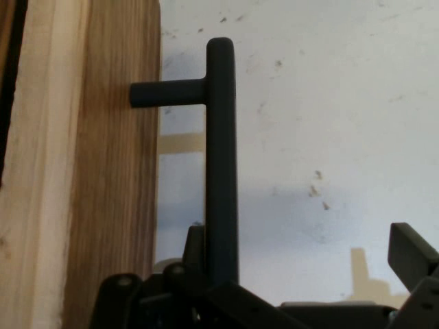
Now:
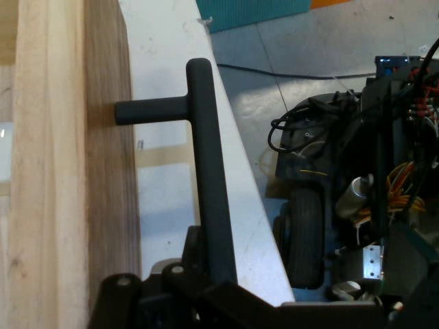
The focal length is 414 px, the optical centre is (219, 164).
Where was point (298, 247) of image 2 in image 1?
out of view
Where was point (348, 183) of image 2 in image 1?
out of view
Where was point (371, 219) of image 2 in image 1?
out of view
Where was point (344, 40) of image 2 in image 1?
out of view
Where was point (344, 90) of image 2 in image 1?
out of view
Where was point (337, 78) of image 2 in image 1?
out of view
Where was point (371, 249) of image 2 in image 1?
out of view
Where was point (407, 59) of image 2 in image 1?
out of view
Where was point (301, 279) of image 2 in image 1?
out of view
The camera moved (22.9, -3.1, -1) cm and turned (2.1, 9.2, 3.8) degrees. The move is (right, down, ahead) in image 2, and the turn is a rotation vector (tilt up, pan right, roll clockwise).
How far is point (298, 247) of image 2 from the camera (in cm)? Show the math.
Match in image 1: out of view, so can't triangulate
Depth by eye ≈ 67.1 cm
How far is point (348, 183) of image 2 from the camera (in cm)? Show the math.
Match in image 1: out of view, so can't triangulate
Depth by eye ≈ 63.4 cm
